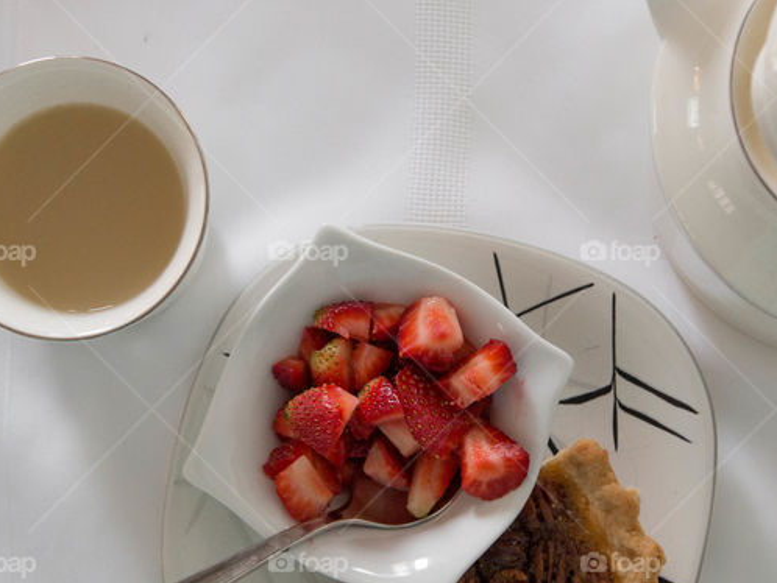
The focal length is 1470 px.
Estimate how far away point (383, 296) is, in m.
0.472
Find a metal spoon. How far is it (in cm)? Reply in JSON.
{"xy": [228, 572], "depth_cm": 45.1}
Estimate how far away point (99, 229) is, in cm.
48.4
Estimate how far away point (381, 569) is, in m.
0.456
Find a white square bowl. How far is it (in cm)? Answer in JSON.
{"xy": [259, 398], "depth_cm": 46.7}
